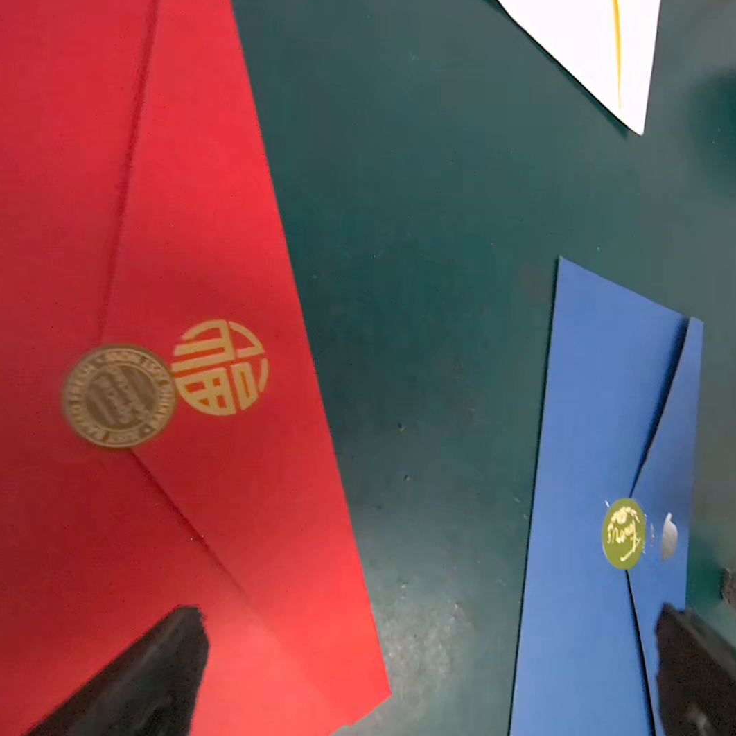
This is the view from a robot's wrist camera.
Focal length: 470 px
the gold sticker at [623, 523] lateral offset from jaws: 91 mm to the right
the round gold seal at [119, 396] relative to gripper: 81 mm to the left, 28 mm up, 43 mm forward
the envelope at [27, 208] L/R of the fingertips: left
in-hand camera vertical offset from the gripper axis to the envelope at [27, 208]: 70 mm up
forward reach from fingertips to the envelope at [27, 208]: 56 mm
